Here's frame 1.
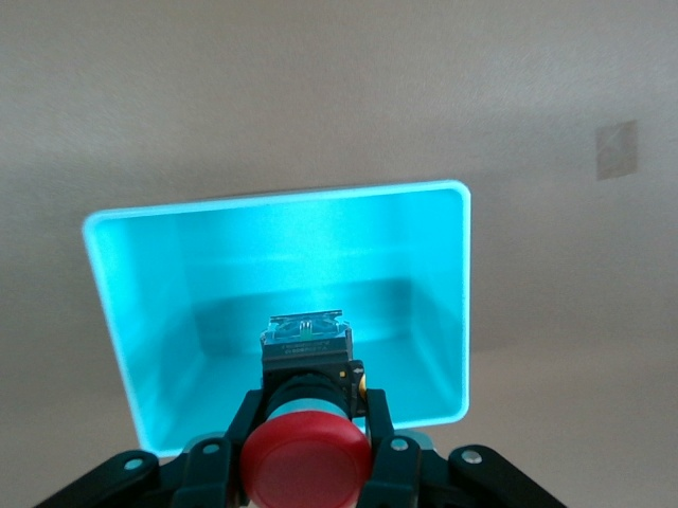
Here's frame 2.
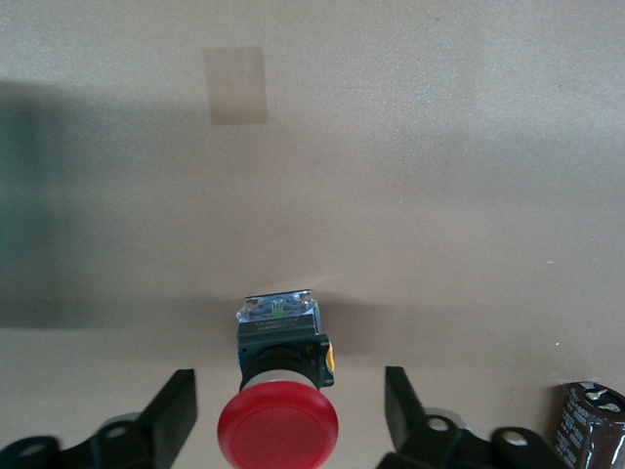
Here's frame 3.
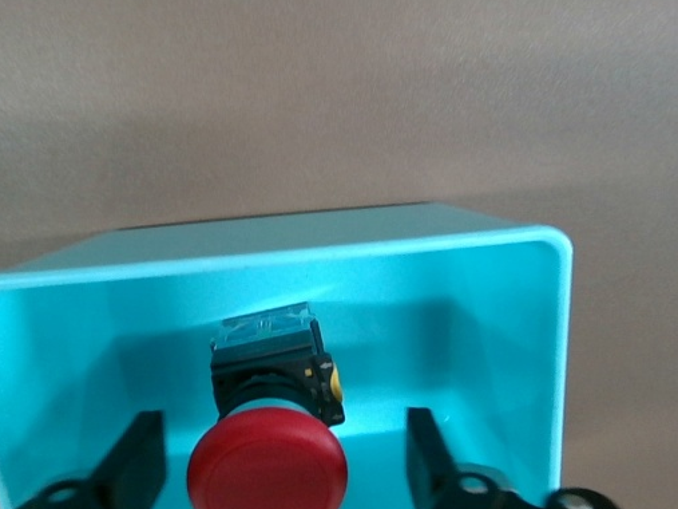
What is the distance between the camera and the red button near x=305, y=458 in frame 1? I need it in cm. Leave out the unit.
11.3
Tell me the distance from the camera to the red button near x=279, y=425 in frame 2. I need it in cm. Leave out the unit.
11.3
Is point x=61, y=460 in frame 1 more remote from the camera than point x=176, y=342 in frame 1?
Yep.
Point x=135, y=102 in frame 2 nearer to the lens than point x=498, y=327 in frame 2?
Yep.
